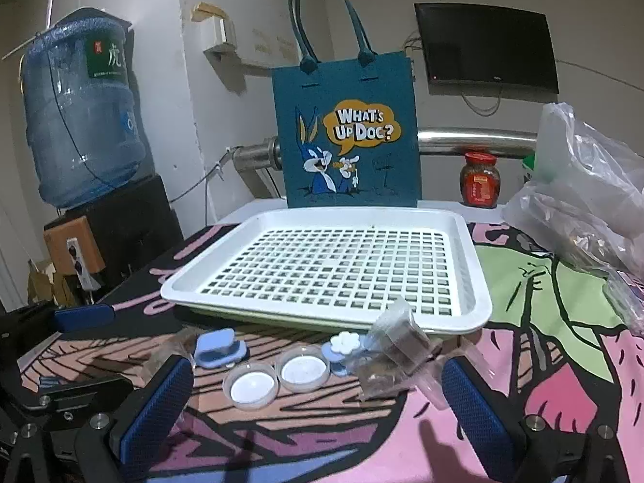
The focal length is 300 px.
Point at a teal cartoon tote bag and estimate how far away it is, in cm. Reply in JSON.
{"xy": [345, 134], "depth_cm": 50.0}
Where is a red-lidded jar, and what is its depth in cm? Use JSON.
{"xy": [481, 180], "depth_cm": 46.7}
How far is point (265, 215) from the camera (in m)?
0.471
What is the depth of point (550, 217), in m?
0.298
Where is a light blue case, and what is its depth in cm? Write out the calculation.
Location: (218, 347)
Opposite edges: (214, 330), (223, 367)
Size in the image = sqrt((223 - 214)^2 + (367 - 330)^2) = 38 px
True size ≈ 3.0 cm
Distance from the camera = focal length * true size / size in the image = 300 * 3.0 / 38 = 23.7 cm
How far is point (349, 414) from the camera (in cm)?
17.7
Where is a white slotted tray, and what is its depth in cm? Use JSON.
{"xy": [478, 286], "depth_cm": 22.2}
